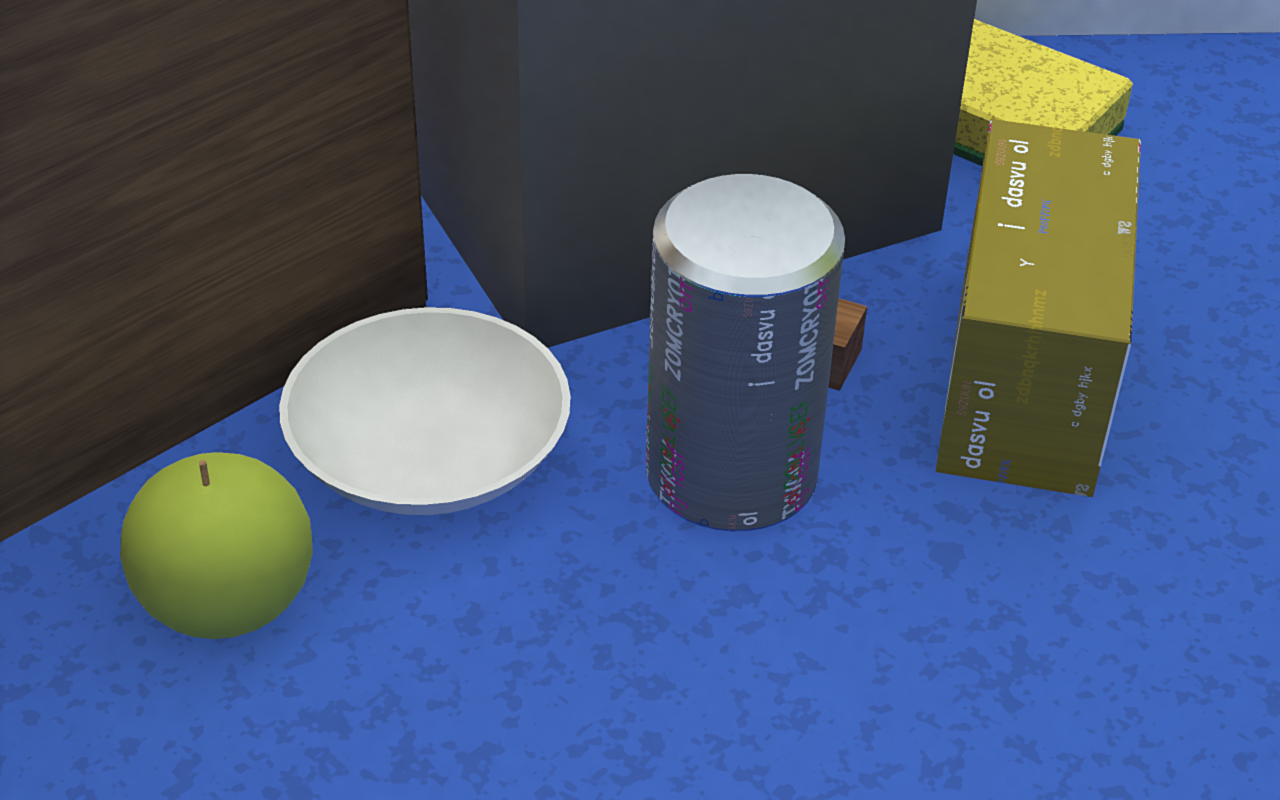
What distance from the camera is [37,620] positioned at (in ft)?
2.326

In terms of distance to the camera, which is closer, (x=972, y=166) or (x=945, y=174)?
(x=945, y=174)

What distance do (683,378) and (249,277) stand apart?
0.578ft

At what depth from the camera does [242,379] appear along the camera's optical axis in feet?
2.567

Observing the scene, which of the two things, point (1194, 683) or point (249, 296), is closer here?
point (1194, 683)

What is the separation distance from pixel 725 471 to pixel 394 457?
13.3 centimetres

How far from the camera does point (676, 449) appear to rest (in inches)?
28.58

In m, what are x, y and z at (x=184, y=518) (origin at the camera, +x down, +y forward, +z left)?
(0.040, 0.667, 0.152)

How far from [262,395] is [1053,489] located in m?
0.312

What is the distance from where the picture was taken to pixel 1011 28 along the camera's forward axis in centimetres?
99.8

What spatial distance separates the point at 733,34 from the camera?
0.760 meters

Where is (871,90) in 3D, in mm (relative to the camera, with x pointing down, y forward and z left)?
(-125, 811, -94)

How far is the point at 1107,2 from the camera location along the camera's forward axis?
39.03 inches

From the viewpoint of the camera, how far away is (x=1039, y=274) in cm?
73.7

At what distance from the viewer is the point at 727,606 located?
720 millimetres

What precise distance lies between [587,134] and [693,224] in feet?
0.302

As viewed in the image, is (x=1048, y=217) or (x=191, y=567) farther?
(x=1048, y=217)
